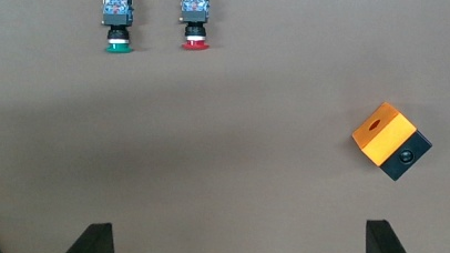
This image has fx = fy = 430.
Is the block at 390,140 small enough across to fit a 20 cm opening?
yes
